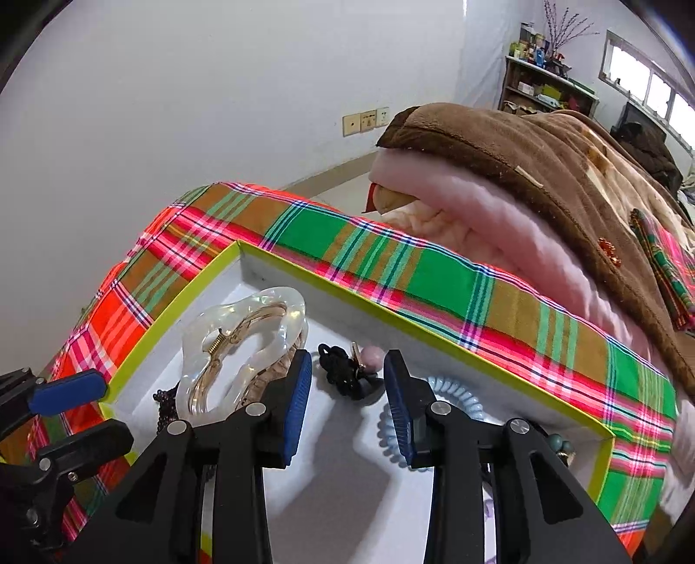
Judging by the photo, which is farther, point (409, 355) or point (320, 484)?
point (409, 355)

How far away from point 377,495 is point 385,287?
128 millimetres

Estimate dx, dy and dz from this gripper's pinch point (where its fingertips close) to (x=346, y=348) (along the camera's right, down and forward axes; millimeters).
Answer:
(0, -3, 25)

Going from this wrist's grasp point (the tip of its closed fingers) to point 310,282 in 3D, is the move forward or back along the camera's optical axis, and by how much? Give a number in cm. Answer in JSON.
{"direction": "forward", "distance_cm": 2.4}

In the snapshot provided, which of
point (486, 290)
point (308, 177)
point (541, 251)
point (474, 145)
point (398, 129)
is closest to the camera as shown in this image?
point (486, 290)

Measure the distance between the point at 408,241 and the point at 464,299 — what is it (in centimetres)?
6.1

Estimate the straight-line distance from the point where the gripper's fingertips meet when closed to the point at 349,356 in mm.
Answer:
22

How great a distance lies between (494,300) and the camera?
16.5 centimetres

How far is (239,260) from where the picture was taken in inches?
6.92

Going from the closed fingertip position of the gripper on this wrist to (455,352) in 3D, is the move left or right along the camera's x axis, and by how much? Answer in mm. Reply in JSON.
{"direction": "right", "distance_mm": 53}

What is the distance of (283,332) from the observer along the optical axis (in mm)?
121

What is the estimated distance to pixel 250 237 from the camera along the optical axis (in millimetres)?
210

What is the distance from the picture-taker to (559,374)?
133 mm

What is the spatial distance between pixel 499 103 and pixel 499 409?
2234 millimetres

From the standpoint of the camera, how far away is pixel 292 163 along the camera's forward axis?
2.925 ft

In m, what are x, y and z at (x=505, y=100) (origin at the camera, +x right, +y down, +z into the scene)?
(1.207, -1.440, 1.352)

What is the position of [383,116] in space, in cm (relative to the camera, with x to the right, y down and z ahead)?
(16.5, -76.2, 97.4)

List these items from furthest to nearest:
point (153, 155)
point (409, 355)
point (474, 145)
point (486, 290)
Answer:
point (153, 155) > point (474, 145) > point (486, 290) > point (409, 355)

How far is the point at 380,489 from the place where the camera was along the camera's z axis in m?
0.11

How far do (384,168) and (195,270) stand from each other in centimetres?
30.3

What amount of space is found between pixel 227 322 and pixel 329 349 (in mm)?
56

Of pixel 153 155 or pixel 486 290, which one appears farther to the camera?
pixel 153 155

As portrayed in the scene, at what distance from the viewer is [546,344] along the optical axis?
14.5 centimetres

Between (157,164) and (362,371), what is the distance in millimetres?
808

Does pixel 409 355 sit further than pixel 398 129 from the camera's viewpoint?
No

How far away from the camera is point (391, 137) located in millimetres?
335

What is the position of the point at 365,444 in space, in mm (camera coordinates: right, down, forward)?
(11, 80, 123)
